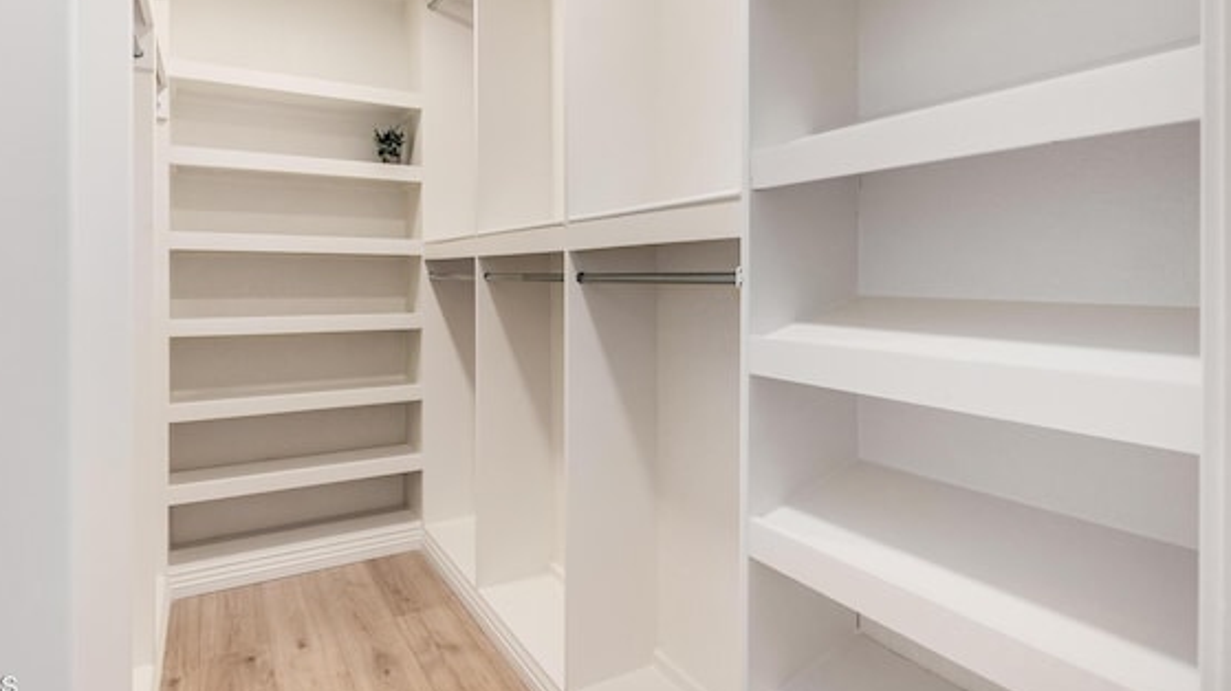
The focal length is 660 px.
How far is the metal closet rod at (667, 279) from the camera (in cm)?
156.7
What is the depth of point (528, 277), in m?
2.195
